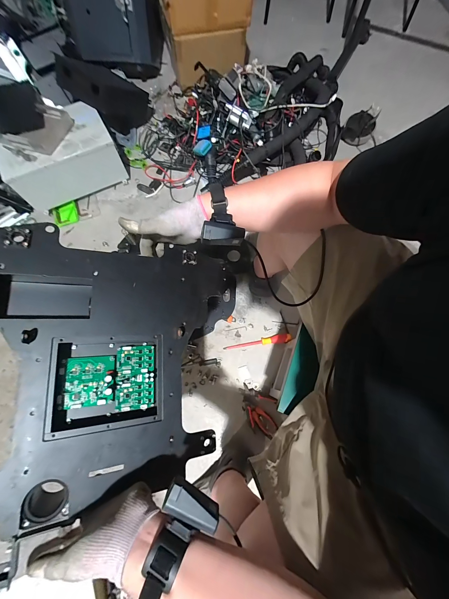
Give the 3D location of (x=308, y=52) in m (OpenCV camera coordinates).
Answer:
(0.544, -1.595, 1.519)

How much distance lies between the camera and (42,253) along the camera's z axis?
39.1 cm

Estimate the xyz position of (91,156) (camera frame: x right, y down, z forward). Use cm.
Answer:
(-54.1, -58.2, 95.3)

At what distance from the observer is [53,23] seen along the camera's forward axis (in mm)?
999

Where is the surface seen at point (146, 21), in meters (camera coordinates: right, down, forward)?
(-0.386, -1.379, 1.163)

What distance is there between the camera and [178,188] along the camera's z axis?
1.120 meters

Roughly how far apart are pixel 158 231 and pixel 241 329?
60.7 centimetres

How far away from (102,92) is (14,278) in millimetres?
1033

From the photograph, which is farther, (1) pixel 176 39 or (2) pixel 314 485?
(1) pixel 176 39

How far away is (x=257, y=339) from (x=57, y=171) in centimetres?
104.1

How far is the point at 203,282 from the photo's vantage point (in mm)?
502

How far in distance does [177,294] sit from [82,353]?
0.199m

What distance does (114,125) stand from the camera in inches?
44.49

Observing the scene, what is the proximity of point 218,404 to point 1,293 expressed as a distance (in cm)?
69.6

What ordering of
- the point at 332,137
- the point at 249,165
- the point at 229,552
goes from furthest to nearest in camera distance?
1. the point at 332,137
2. the point at 249,165
3. the point at 229,552

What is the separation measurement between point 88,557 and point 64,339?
27.2 centimetres

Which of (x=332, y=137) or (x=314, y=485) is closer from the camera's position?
(x=314, y=485)

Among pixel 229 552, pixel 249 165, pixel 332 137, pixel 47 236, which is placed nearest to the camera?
pixel 229 552

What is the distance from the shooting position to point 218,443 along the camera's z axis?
0.796 metres

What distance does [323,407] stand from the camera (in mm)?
457

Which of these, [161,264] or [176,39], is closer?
[161,264]

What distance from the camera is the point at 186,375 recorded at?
0.863 m

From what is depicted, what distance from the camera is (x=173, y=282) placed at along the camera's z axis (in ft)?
1.575
